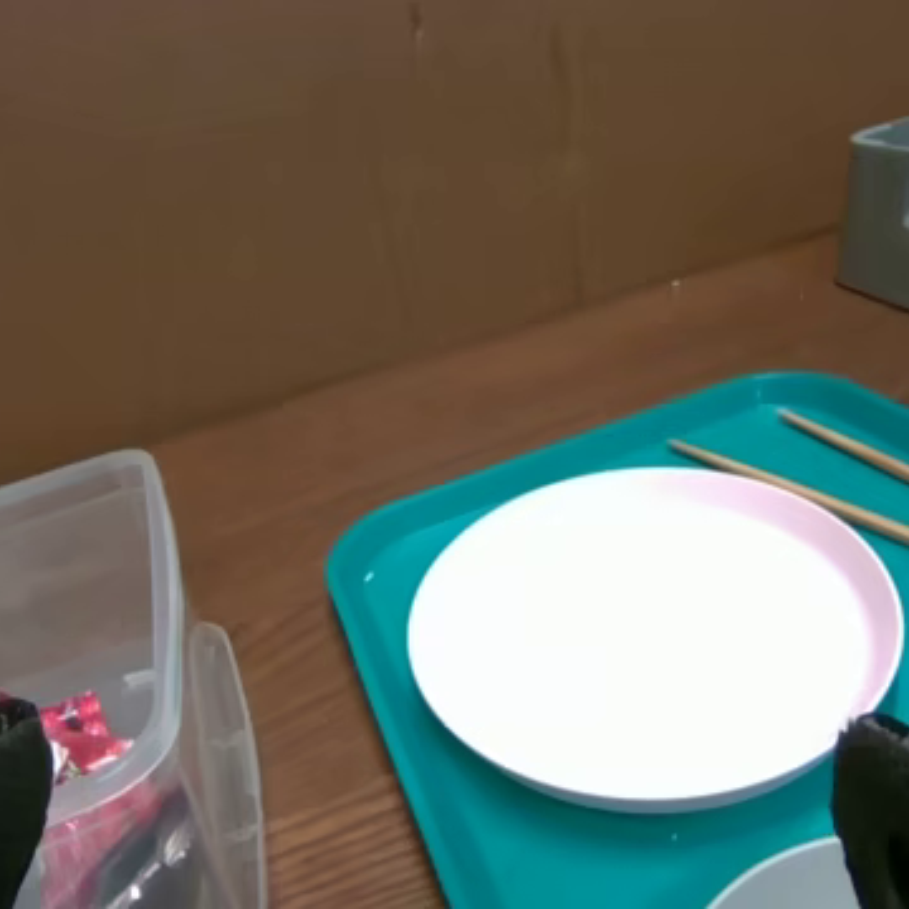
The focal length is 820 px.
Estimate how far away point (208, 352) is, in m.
0.59
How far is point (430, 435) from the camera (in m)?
0.53
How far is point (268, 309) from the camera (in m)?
0.58
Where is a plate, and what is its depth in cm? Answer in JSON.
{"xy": [655, 635], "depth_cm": 32.9}
